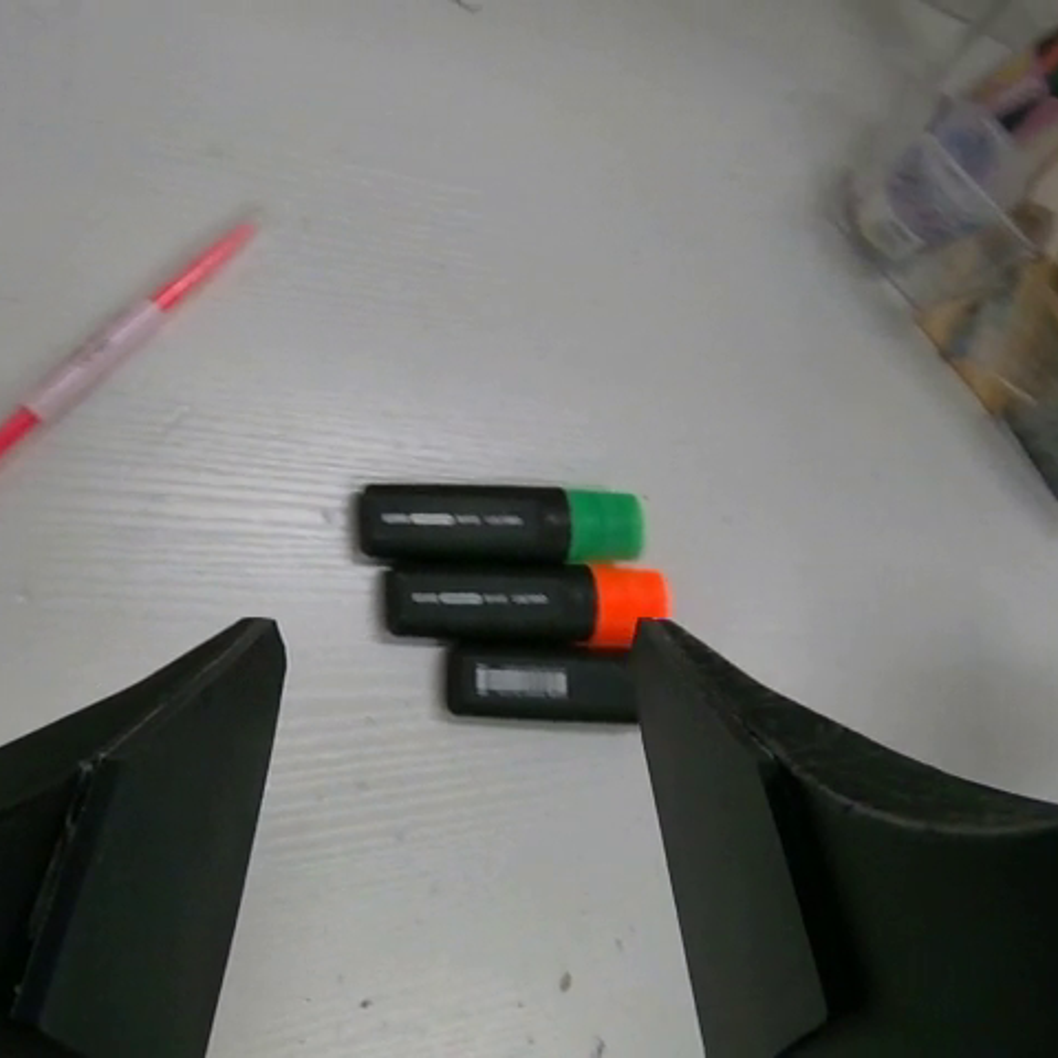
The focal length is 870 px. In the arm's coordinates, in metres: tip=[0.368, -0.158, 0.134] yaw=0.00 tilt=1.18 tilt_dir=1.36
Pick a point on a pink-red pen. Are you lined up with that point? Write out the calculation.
Pink-red pen: pixel (137, 325)
Going straight down, the gripper lands at: (278, 685)
Error right in the picture ≈ -0.050 m
Error up in the picture ≈ 0.101 m
Picture right, in the arm's axes = (cos(yaw), sin(yaw)) = (cos(0.00), sin(0.00)) = (1.000, 0.000)
Picture up, in the arm's axes = (-sin(yaw), cos(yaw)) = (0.000, 1.000)
Move = error right × picture right + error up × picture up = -0.050 × (1.000, 0.000) + 0.101 × (0.000, 1.000) = (-0.050, 0.101) m
Target = tip + move = (0.368, -0.158) + (-0.050, 0.101) = (0.318, -0.057) m
Distance to move = √((-0.050)² + 0.101²) = 0.113 m
Lined up (within 0.02 m)? 0.113 ≥ 0.02, so no
